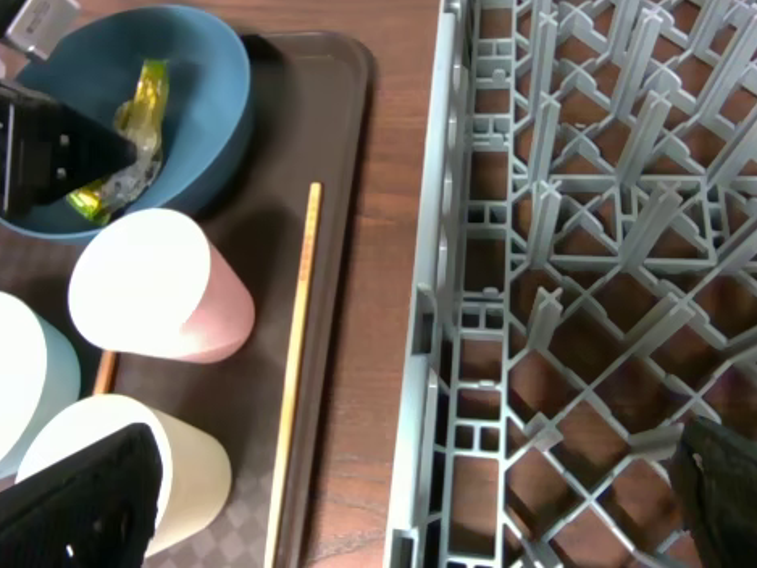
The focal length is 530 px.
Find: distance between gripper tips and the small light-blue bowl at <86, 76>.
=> Straight-line range from the fingertips to the small light-blue bowl at <86, 76>: 44 cm.
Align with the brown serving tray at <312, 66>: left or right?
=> The brown serving tray at <312, 66> lies to the gripper's left.
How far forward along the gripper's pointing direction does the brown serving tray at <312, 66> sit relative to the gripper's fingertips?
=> Along the gripper's pointing direction, the brown serving tray at <312, 66> lies ahead of the fingertips by 37 cm.
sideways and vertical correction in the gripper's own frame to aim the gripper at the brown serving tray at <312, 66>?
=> To center the brown serving tray at <312, 66> on the tool axis, the gripper moves 8 cm to the left and 5 cm up.
